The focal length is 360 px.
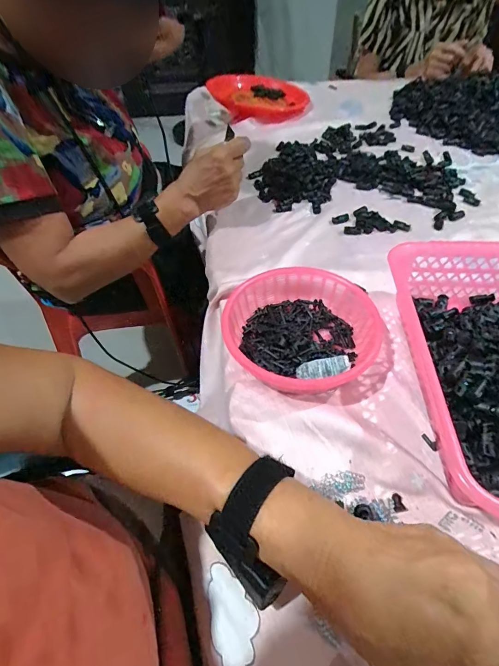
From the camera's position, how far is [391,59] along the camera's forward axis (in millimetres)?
1189

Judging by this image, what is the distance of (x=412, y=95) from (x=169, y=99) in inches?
64.03

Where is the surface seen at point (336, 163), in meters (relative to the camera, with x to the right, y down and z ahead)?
(0.174, -0.337, 0.718)

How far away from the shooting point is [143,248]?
53.8cm

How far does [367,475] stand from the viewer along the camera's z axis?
334 millimetres

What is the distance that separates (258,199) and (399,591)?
0.595m

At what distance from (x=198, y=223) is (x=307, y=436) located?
0.469 meters

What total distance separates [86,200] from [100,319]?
9.91 inches

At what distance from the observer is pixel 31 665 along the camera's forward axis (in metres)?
0.183

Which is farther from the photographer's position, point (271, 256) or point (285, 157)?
point (285, 157)

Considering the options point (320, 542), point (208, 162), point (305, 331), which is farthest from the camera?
point (208, 162)

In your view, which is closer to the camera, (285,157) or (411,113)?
(285,157)

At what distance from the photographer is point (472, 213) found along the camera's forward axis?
1.988ft

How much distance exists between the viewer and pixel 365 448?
34.2 centimetres

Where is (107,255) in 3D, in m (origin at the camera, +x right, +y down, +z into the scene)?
(-0.204, -0.112, 0.519)

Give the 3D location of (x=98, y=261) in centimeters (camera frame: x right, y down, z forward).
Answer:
(-21.6, -10.2, 51.6)

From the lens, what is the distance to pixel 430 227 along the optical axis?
1.932ft

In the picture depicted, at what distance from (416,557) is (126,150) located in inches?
26.08

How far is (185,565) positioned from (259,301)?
288mm

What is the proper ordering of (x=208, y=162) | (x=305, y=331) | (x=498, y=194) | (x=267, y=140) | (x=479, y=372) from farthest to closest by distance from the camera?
(x=267, y=140) → (x=498, y=194) → (x=208, y=162) → (x=305, y=331) → (x=479, y=372)

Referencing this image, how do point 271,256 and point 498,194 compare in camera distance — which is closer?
point 271,256

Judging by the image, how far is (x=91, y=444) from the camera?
0.809 feet

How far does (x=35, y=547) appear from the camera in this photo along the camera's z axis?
0.213 meters
